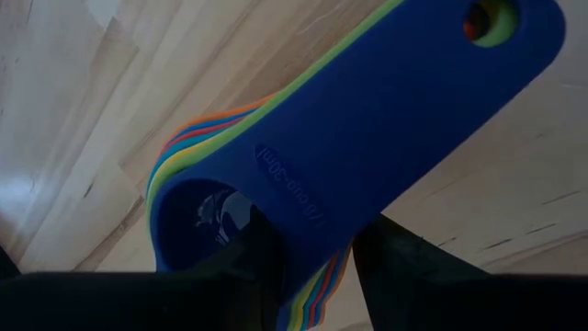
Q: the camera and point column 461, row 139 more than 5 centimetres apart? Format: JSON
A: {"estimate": true}
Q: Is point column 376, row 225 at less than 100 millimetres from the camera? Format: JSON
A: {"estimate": true}
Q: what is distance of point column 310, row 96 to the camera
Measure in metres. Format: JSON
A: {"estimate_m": 0.080}
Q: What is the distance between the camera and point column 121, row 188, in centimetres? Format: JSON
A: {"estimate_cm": 20.6}
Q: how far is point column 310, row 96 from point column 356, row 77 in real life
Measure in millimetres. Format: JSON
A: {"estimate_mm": 13}
